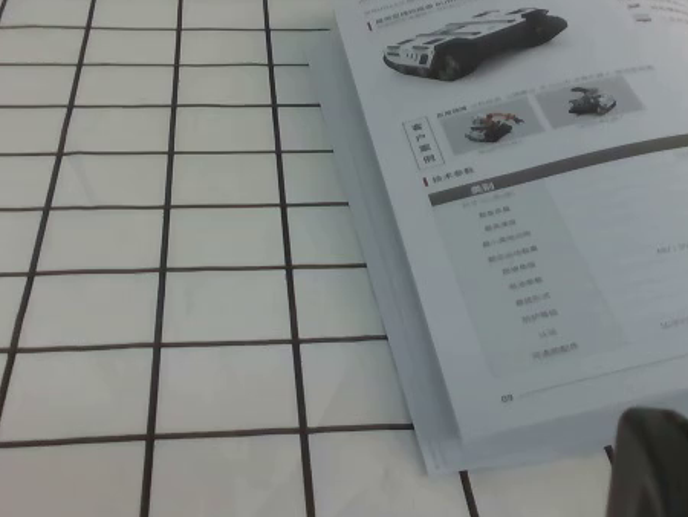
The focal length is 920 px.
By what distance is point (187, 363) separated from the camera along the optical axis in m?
0.316

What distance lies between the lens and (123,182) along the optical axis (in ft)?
1.281

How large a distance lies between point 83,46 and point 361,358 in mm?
255

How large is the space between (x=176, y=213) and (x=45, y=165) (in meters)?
0.067

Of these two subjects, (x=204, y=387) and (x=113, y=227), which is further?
(x=113, y=227)

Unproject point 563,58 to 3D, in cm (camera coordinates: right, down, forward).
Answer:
(9.8, -9.0, 41.7)

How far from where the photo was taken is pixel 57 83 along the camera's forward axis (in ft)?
1.468

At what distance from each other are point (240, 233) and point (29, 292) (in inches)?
3.28

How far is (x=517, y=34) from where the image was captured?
433mm

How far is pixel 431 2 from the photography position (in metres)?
0.476

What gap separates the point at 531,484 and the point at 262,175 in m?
0.181

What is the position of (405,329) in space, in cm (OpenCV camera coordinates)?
(2.2, 2.5, 33.0)

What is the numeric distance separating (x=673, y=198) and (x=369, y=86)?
0.505 feet

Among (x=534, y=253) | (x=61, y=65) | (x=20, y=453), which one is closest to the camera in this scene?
(x=20, y=453)

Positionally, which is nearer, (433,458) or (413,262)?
(433,458)

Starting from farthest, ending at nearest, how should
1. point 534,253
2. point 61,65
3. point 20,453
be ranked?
point 61,65, point 534,253, point 20,453

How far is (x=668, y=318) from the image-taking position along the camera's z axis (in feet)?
1.002

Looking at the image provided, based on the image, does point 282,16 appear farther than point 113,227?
Yes

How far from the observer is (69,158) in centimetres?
40.1

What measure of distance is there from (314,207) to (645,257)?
133mm

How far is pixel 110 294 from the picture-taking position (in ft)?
1.112

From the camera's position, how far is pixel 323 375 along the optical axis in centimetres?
31.5

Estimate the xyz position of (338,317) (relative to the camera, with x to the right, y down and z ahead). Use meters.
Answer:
(-0.002, 0.021, 0.336)
